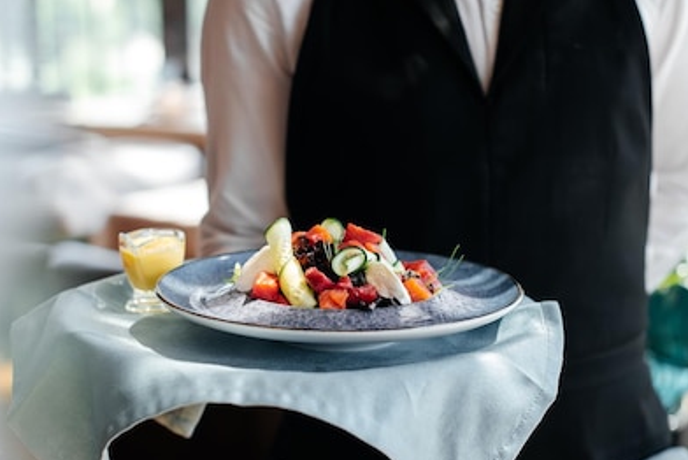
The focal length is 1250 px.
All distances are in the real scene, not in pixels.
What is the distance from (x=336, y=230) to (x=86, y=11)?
19.4 feet

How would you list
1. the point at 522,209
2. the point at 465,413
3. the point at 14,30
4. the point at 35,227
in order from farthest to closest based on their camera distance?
the point at 14,30
the point at 35,227
the point at 522,209
the point at 465,413

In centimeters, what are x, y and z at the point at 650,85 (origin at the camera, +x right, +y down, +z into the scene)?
(34, -16, 141)

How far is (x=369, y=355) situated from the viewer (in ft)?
3.13

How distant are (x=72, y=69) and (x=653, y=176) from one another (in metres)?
5.64

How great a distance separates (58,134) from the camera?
15.3ft

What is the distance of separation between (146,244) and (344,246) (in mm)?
210

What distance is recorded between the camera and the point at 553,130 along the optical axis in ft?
4.45

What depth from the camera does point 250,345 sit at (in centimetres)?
98

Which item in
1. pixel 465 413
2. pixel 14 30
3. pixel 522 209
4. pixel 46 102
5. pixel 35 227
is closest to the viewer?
pixel 465 413

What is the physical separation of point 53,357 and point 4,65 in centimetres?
601

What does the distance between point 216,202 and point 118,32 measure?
554cm

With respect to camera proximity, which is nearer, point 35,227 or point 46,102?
point 35,227

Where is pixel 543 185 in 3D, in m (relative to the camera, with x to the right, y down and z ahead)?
(0.22, -0.05, 1.36)

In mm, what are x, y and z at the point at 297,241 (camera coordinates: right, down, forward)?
(-40, 10, 1083)

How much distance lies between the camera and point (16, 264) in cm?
322

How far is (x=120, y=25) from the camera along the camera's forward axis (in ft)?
22.1

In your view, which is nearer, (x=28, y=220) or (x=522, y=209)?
(x=522, y=209)

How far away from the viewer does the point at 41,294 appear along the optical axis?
2.82 meters

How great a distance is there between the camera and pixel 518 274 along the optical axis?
1.37 meters

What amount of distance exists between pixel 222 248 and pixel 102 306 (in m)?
0.35

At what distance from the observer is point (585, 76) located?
137cm
